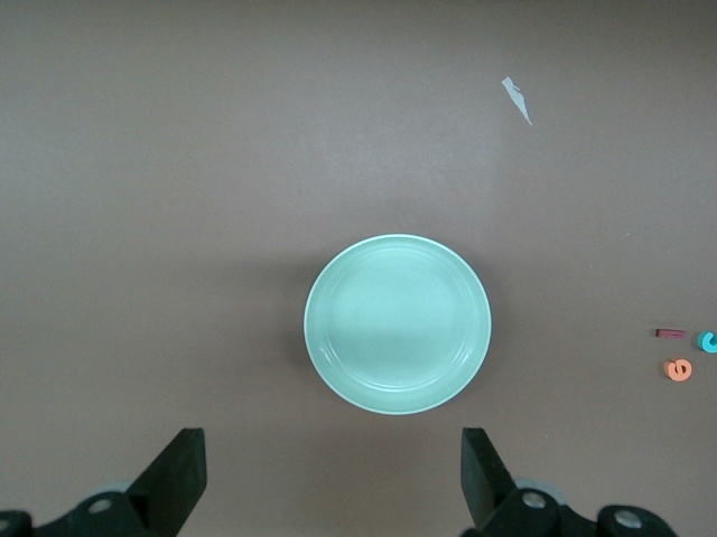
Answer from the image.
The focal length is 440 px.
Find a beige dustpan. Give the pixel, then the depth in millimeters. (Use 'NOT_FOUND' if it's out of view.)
NOT_FOUND
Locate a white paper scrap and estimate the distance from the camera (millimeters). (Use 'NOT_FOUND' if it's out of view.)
(518, 100), 445mm
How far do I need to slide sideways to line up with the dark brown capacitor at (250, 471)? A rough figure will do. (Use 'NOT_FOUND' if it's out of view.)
NOT_FOUND
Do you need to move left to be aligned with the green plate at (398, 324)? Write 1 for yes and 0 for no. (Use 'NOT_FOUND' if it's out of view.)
0
